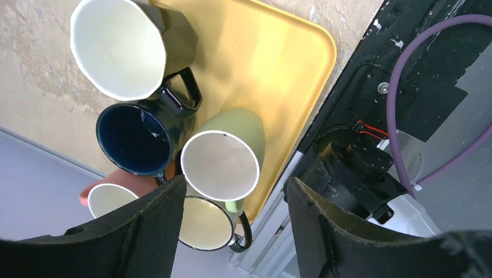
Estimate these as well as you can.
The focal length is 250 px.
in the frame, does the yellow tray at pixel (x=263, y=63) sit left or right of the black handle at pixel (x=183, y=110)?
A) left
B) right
B) right
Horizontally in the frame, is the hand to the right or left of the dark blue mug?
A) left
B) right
B) right
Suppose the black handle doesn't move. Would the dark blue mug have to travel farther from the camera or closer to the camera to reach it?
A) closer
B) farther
A) closer
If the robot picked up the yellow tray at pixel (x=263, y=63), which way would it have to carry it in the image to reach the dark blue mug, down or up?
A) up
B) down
B) down
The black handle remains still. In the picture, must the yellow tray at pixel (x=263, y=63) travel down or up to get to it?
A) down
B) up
A) down
